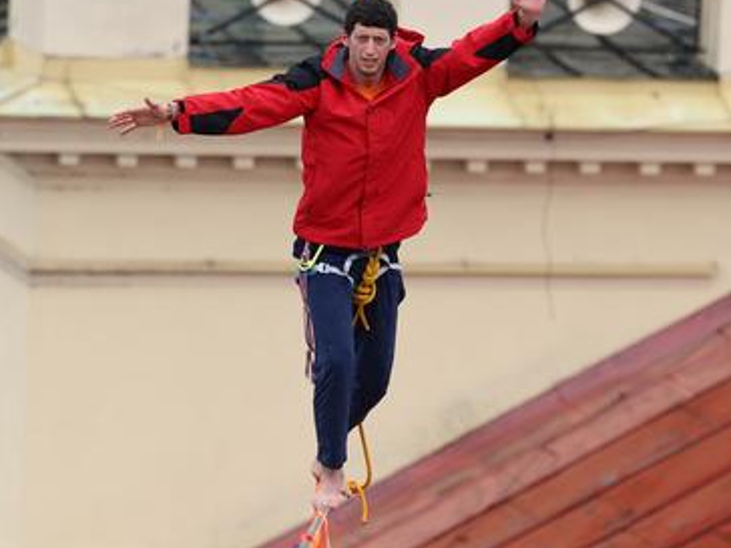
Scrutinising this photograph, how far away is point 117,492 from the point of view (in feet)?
120

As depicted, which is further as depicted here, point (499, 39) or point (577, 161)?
point (577, 161)

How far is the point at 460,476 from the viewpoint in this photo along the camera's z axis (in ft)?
120

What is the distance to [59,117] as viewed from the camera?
113 ft

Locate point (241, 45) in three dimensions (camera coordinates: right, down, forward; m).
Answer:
(-0.81, -1.50, 35.38)

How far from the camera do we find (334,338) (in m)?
26.0

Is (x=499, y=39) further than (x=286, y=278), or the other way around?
(x=286, y=278)

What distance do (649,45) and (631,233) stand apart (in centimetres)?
129

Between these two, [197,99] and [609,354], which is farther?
[609,354]

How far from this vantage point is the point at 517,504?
119 ft

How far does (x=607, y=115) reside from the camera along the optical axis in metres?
35.6

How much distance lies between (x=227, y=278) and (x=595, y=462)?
2793 millimetres

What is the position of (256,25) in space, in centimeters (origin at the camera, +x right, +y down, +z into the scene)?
(-72, -165, 3559)

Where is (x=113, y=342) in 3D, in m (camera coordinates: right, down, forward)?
(-1.68, 0.46, 35.96)

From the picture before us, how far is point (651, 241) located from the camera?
36542mm

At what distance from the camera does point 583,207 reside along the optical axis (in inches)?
1423

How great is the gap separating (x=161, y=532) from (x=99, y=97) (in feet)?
11.7

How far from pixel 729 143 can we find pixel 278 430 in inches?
143

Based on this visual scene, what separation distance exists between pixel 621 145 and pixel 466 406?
7.73 feet

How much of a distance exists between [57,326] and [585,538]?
383 centimetres

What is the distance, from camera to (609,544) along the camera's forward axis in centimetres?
3491
